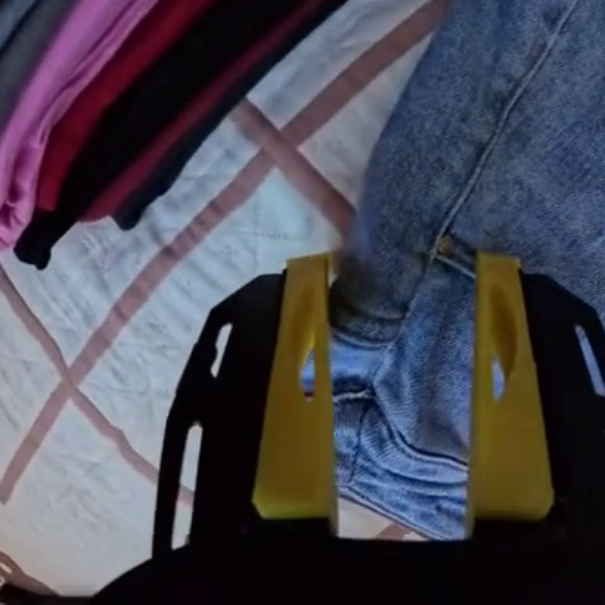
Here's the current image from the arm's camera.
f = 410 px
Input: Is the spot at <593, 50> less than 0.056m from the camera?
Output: No.
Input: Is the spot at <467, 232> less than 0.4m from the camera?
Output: Yes.
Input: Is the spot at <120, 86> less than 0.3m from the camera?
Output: Yes.
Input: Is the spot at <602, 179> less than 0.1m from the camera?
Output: No.
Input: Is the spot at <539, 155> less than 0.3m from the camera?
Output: Yes.
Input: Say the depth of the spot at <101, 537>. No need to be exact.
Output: 32cm.
